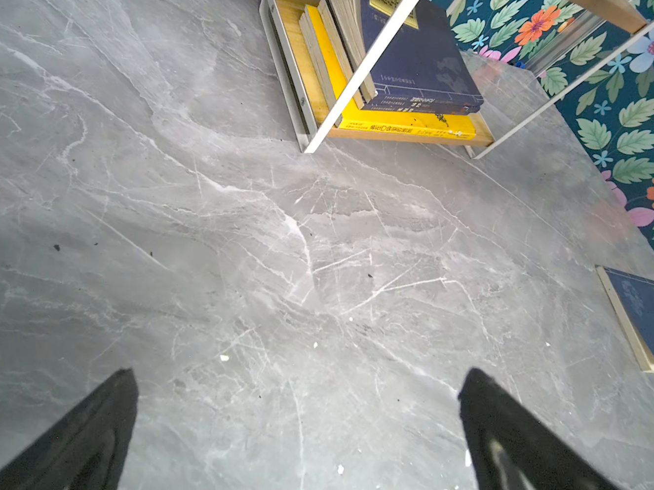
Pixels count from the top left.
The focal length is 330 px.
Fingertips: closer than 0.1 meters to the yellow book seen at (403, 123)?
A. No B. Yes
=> A
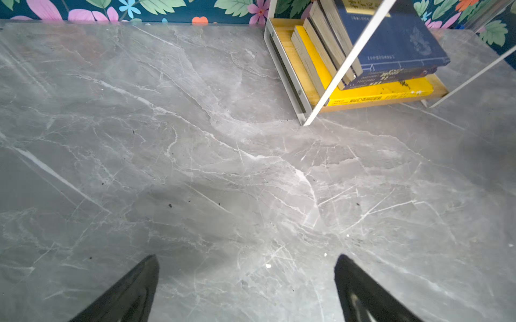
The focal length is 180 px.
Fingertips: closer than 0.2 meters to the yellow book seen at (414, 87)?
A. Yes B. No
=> B
